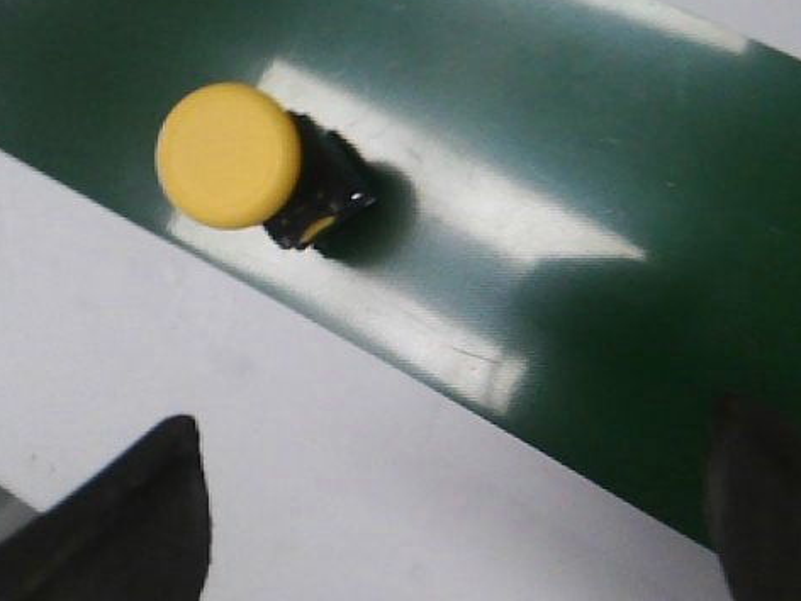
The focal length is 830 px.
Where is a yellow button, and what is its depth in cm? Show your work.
Position in the image: (228, 151)
Opposite edges: (156, 155), (301, 155)
Apparent span = 301 - 156 = 145 px
Actual span: about 3.5 cm
Depth = focal length * actual span / apparent span = 830 * 3.5 / 145 = 20.0 cm
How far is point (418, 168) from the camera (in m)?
0.277
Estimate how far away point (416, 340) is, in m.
0.274
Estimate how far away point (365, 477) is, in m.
0.346
